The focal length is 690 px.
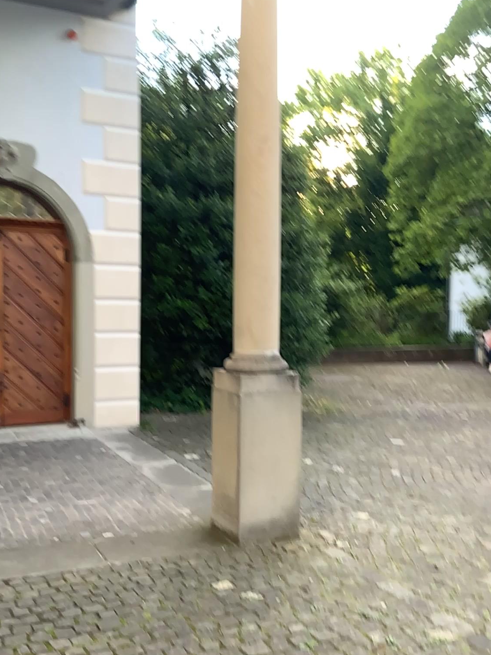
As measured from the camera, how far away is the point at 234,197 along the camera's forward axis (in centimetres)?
406

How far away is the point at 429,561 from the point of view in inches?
139

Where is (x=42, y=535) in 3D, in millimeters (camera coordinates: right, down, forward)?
(-1109, 1132, 3810)

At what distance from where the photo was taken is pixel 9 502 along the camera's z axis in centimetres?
436

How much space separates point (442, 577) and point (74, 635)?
5.60 ft

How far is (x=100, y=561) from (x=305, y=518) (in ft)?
4.19

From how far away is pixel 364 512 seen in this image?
4266mm

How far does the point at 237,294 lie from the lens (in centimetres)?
411

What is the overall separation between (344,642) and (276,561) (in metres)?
0.86

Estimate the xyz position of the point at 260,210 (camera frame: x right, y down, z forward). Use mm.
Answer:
(87, -694, 4089)

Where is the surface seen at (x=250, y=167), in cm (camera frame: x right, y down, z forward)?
(3, -94, 405)

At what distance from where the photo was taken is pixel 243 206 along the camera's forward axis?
405 centimetres

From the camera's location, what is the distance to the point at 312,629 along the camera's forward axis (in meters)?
2.80

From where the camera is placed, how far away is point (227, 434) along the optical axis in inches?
160

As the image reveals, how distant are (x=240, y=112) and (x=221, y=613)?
2.69m

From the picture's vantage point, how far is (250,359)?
4.13 meters
